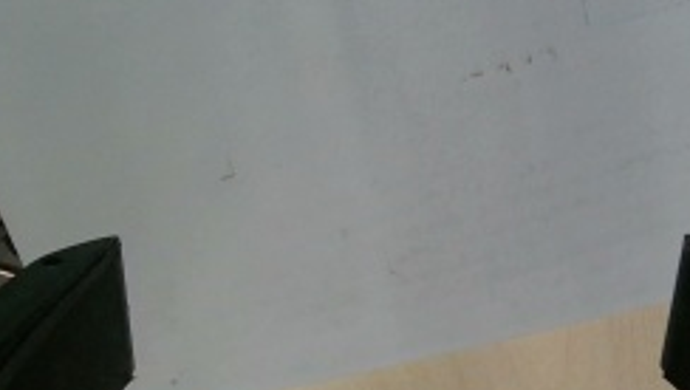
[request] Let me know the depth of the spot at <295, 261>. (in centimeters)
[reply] From the viewpoint of this photo, the spot at <295, 261> is 26.4 centimeters away.
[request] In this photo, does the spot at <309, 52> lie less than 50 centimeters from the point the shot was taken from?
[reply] Yes.
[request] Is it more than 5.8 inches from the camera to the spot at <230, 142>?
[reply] Yes.
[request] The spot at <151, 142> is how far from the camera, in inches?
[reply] The spot at <151, 142> is at a depth of 9.9 inches.
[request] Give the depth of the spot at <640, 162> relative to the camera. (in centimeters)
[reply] The z-distance from the camera to the spot at <640, 162> is 25.3 centimeters.
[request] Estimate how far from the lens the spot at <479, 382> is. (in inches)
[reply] The distance between the lens and the spot at <479, 382> is 11.9 inches.
